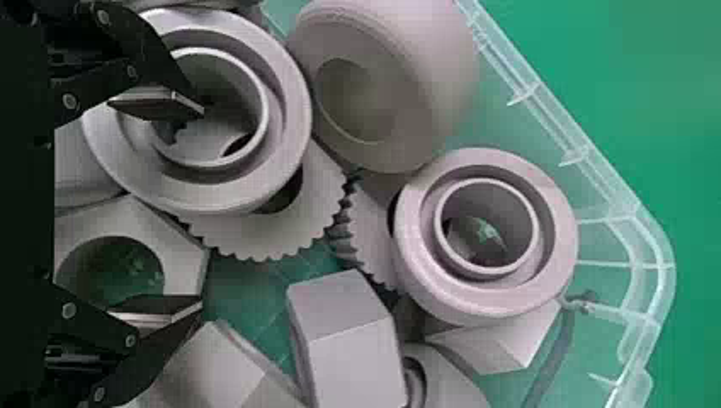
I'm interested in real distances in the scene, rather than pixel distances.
| distance from point (x=364, y=90) to point (x=181, y=269) | 14 centimetres |
| point (x=181, y=269) distance to camera | 20 centimetres |
| range to point (x=626, y=169) | 43 centimetres |
| more distant of point (x=665, y=90) / point (x=364, y=90) | Point (x=665, y=90) |
| foreground pick, point (x=378, y=250) vs point (x=585, y=121) | Point (x=378, y=250) |
| distance from camera to point (x=337, y=317) | 20 centimetres |
